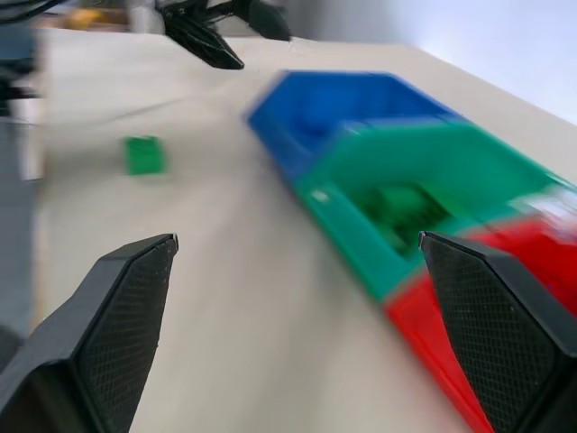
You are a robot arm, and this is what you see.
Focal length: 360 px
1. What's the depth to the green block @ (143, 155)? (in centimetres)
About 31.2 cm
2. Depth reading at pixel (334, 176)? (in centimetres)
About 28.8 cm
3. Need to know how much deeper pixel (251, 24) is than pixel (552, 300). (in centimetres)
About 24.2 cm
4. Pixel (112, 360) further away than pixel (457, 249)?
No
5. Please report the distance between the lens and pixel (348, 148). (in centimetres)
About 27.7 cm
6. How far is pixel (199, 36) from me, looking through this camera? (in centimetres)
About 30.3 cm
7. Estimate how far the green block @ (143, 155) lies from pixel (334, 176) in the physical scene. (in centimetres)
About 16.7 cm
